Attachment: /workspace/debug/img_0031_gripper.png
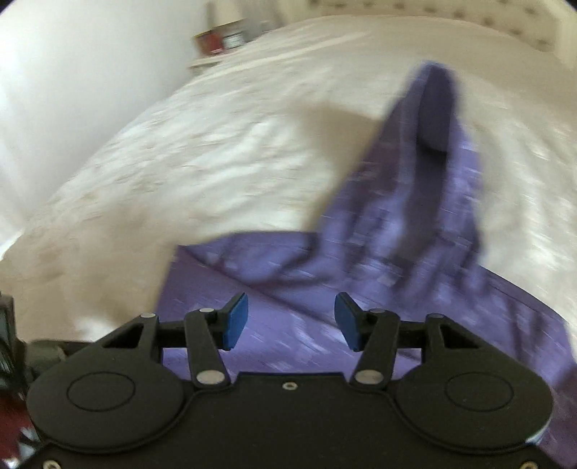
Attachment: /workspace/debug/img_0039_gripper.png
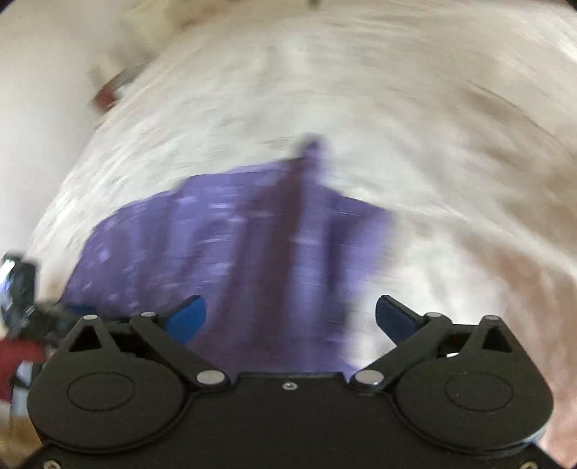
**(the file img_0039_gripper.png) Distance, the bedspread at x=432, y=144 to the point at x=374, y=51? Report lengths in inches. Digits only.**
11.8

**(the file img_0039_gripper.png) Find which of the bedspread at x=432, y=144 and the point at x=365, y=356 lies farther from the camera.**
bedspread at x=432, y=144

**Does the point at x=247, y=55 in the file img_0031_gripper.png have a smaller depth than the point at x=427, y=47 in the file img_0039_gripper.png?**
no

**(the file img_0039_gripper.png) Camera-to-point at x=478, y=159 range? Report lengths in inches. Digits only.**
7.8

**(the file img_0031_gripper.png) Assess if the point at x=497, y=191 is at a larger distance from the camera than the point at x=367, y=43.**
no

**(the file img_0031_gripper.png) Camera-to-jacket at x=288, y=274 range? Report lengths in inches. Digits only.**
11.0

